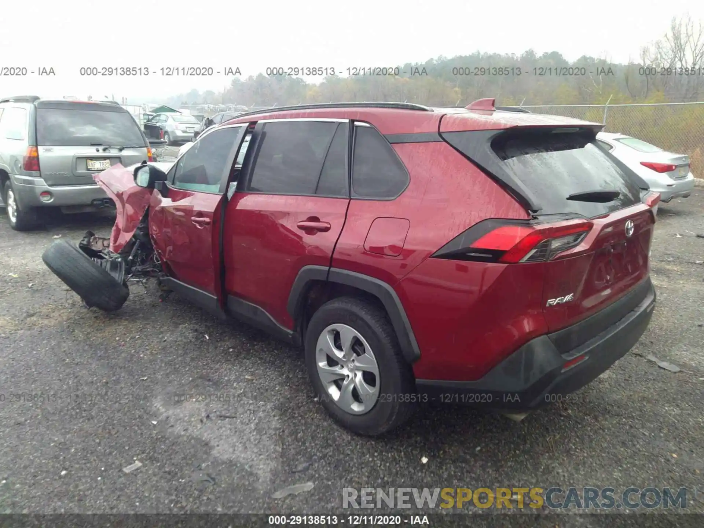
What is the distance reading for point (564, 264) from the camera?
2023mm

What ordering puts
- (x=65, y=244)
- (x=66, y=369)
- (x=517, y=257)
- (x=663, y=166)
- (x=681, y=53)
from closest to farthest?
(x=517, y=257) → (x=66, y=369) → (x=65, y=244) → (x=663, y=166) → (x=681, y=53)

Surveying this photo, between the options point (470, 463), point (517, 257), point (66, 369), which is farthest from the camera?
point (66, 369)

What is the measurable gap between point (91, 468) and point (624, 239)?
9.45ft

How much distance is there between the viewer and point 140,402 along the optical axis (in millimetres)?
2949

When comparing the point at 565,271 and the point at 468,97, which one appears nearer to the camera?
the point at 565,271

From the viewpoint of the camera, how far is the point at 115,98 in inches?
841

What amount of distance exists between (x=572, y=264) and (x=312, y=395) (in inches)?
68.9

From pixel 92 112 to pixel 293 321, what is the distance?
5.94 m

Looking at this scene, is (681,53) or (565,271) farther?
(681,53)

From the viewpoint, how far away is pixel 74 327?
3979 millimetres

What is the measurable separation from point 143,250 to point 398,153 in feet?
10.0

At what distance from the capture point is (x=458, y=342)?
2.12 meters

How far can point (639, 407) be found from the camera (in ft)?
9.41

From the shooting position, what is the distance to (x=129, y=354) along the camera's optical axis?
3549mm

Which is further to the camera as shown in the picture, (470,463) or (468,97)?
(468,97)

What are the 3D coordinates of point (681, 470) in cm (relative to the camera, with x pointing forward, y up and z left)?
(237, -102, -164)

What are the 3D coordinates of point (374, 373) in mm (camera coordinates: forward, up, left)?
(2449, -563, -116)

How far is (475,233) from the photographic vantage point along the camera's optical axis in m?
2.02

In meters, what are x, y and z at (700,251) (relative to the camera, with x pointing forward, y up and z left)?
(6.20, 0.16, -4.53)

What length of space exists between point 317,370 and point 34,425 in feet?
5.37

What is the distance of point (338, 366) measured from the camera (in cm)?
267

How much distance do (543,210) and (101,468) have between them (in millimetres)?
2452
